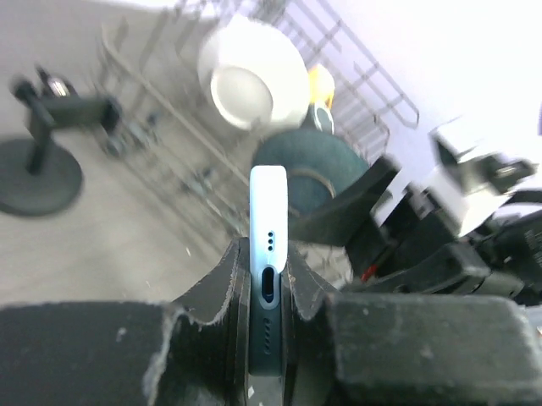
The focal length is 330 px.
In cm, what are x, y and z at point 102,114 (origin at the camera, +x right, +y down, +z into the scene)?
(-16.1, -8.6, 31.4)

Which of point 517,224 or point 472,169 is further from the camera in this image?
point 517,224

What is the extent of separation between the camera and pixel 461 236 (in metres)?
0.226

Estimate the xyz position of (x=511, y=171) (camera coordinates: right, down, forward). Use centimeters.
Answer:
(14.8, -2.1, 20.3)

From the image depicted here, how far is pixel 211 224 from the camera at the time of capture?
0.556 m

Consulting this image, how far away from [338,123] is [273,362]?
86.5 cm

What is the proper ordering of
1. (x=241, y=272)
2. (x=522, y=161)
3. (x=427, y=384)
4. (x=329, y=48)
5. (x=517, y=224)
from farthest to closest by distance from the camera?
(x=329, y=48) → (x=517, y=224) → (x=522, y=161) → (x=241, y=272) → (x=427, y=384)

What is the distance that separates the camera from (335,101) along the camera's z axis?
892 mm

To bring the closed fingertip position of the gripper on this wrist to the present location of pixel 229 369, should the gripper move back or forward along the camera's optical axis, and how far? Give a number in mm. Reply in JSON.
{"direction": "back", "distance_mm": 87}

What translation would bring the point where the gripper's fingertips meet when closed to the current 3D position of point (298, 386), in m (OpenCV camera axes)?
(0.009, 0.017, -0.086)

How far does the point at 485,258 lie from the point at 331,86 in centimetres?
58.6

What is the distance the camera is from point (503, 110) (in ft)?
2.229

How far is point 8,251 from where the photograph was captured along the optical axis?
14.36 inches

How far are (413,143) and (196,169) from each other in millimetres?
533

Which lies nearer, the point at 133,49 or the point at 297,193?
the point at 297,193

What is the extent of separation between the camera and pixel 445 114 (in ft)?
2.455

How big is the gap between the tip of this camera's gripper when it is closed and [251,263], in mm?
43

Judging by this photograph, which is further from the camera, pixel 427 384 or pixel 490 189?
pixel 490 189

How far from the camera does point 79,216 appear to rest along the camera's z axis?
0.428 m

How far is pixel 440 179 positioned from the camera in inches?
9.79

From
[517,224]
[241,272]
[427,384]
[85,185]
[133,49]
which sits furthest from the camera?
[133,49]

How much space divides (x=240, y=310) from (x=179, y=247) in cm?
43.9

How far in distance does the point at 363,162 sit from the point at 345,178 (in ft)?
0.111

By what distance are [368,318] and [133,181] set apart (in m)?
0.516

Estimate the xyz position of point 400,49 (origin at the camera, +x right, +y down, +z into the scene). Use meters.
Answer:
(0.301, -0.363, 0.769)

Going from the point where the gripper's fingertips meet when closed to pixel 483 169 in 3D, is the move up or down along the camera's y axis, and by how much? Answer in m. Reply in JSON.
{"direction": "up", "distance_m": 0.041}

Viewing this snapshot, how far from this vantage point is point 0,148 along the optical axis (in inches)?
15.46
